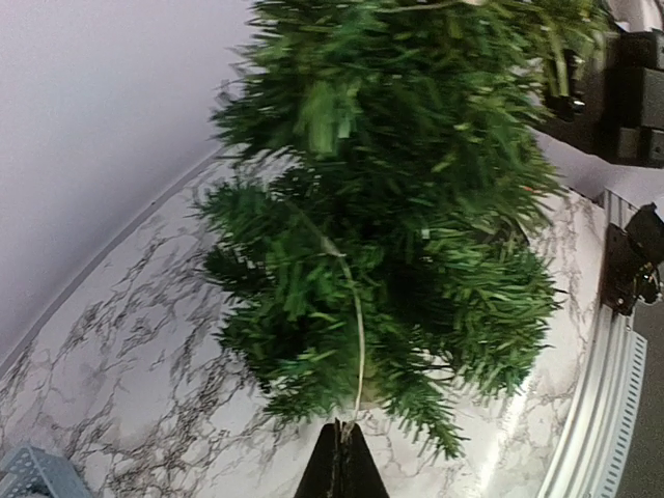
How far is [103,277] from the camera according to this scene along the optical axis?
0.47m

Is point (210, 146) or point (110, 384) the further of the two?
point (210, 146)

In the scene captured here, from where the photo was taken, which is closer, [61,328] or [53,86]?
[53,86]

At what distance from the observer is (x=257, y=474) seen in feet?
1.08

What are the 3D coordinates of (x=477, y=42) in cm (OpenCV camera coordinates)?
(3.8, -5.8, 7.8)

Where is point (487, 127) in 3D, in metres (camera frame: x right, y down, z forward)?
(0.045, -0.039, 0.094)

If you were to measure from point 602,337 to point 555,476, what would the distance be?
22.6 cm

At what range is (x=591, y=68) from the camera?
0.12 metres

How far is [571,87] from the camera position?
0.418ft

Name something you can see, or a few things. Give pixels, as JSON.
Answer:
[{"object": "thin wire", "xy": [359, 332]}]

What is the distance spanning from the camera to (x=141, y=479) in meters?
0.31

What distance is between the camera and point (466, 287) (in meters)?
0.14

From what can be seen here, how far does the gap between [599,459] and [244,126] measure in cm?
53.2

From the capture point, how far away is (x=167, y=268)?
481 millimetres

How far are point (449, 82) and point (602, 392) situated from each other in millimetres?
505

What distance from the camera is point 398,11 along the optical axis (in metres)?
0.08

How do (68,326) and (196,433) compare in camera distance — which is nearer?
(196,433)

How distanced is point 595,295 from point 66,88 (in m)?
0.84
